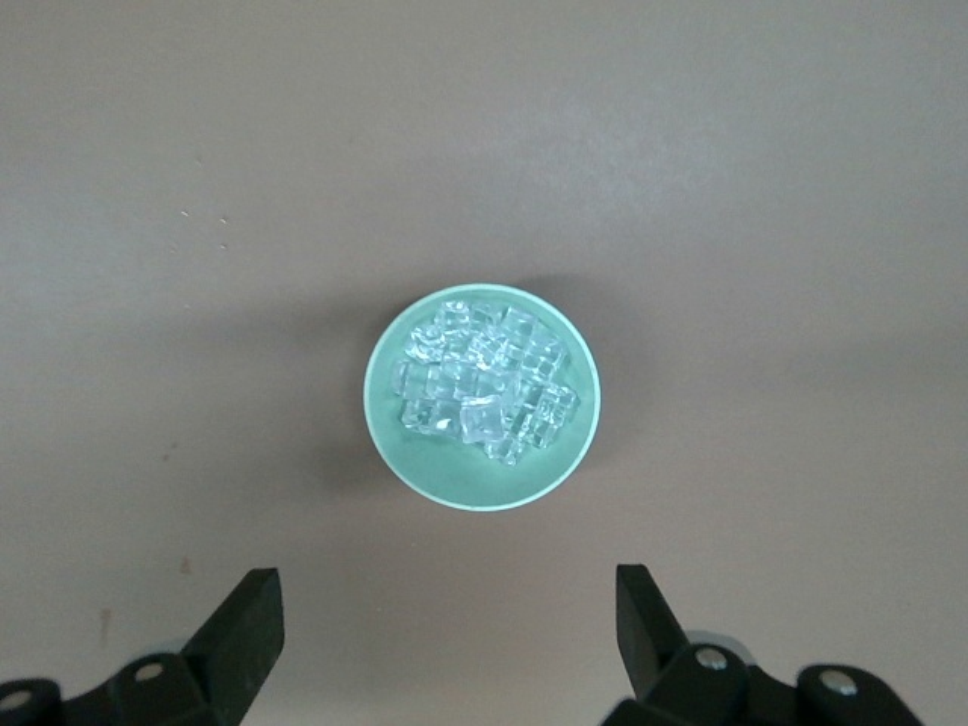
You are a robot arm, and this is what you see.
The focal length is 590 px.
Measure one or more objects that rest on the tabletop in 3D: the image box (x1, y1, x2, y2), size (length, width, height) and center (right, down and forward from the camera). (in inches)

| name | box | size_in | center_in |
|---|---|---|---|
| green bowl | [363, 284, 600, 511] | [5.3, 5.3, 2.1] | [0.0, 0.7, 14.2] |

